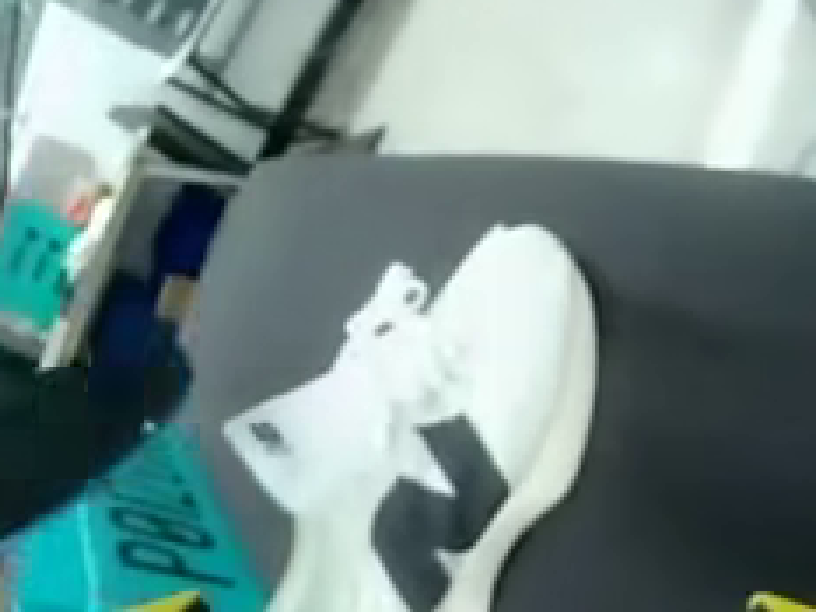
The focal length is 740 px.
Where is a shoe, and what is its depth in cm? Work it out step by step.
Location: (436, 442)
Edge pixels: (281, 395), (528, 526)
Size in pixels = sqrt((528 - 281)**2 + (526 - 395)**2) = 280 px
Actual size ~ 14.3 cm
Depth = focal length * actual size / size in pixels = 740 * 14.3 / 280 = 37.8 cm
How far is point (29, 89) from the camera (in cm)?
257.6
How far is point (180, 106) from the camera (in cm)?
294.7
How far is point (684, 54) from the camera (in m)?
1.593
